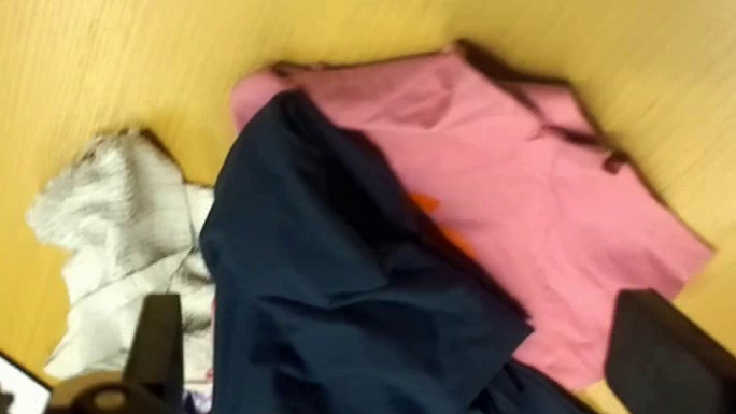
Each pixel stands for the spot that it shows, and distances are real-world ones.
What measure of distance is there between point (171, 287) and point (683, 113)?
0.977 feet

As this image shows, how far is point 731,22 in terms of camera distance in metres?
0.356

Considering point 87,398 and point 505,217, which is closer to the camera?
point 87,398

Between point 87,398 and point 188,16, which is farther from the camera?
point 188,16

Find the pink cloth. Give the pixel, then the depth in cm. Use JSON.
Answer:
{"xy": [517, 181], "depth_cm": 40.6}

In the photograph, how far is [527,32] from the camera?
1.252 feet

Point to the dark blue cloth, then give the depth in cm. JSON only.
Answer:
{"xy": [343, 354], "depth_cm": 40.4}

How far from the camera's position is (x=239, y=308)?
409 millimetres

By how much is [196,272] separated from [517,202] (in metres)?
0.201

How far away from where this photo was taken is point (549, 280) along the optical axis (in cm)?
43.7

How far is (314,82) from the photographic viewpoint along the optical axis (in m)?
0.407

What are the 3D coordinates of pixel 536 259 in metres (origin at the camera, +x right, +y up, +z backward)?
(0.087, -0.028, -0.433)

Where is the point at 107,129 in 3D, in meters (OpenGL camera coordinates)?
(-0.165, 0.049, -0.485)

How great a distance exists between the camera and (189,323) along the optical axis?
0.487 meters

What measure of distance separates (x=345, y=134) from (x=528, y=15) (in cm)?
10.2

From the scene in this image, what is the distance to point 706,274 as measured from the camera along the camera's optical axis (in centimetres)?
41.8

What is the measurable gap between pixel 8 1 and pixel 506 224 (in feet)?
1.049

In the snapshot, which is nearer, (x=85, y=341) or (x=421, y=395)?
(x=421, y=395)

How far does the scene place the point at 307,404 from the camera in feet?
1.391
